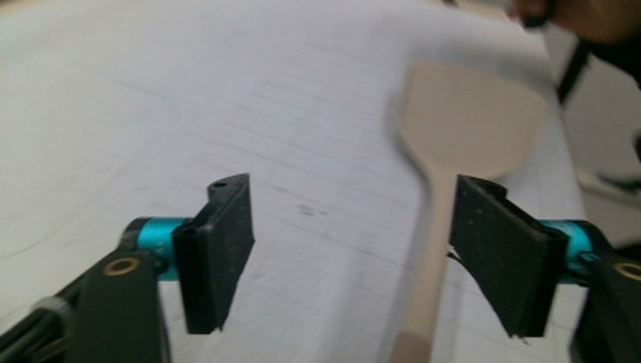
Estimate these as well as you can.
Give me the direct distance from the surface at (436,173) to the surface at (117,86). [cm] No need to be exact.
24

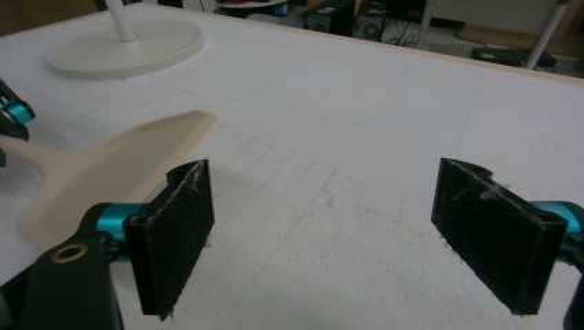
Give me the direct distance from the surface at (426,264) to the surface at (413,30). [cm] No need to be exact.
251

